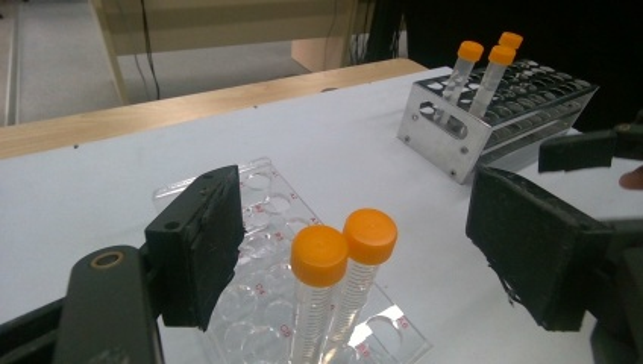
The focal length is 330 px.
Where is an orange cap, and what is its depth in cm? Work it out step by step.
Pixel: (320, 247)
Edges: (319, 225), (319, 285)
Size in the image = 285 − 225 = 60 px
Actual size ≈ 2.2 cm
Depth = focal length × actual size / size in the image = 330 × 2.2 / 60 = 12.1 cm
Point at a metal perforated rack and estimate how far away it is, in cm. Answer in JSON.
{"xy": [542, 97], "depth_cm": 36.7}
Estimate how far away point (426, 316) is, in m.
0.233
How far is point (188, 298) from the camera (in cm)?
7.3
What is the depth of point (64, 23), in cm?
245.5
